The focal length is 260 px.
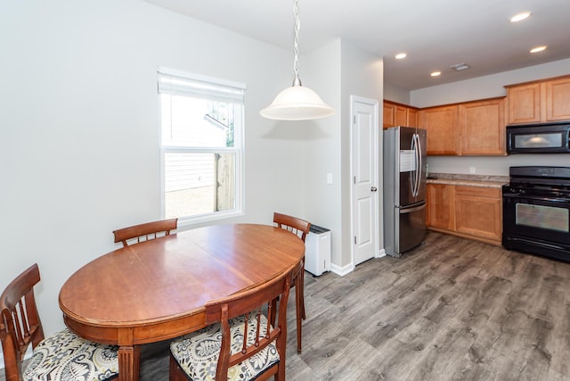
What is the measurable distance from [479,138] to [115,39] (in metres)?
5.21

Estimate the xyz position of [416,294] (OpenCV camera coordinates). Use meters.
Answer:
(1.37, 1.09, 2.70)

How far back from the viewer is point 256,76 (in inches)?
119

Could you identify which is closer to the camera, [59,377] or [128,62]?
[59,377]

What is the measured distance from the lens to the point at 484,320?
7.43 feet

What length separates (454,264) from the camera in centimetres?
344

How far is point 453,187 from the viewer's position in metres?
4.50

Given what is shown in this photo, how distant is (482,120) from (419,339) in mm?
3938

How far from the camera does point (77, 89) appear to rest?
6.64ft

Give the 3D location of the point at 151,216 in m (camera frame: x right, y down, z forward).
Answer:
(-1.24, 0.24, 2.41)

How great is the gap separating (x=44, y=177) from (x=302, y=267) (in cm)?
207

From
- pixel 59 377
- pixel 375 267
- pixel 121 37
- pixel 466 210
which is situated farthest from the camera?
pixel 466 210

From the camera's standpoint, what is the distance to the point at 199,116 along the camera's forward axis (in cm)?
271

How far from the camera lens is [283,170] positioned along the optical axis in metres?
3.37

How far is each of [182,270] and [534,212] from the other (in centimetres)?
454

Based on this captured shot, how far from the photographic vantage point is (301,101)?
1.65m

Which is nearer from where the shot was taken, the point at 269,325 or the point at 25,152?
the point at 269,325

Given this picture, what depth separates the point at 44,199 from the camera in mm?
1926

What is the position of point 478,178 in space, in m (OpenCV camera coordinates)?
(3.52, -0.21, 4.71)

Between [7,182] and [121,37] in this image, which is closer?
[7,182]

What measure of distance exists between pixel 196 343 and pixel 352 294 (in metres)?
1.87

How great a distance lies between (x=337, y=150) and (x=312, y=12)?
56.3 inches

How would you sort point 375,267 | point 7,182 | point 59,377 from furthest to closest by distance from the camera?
point 375,267 > point 7,182 > point 59,377
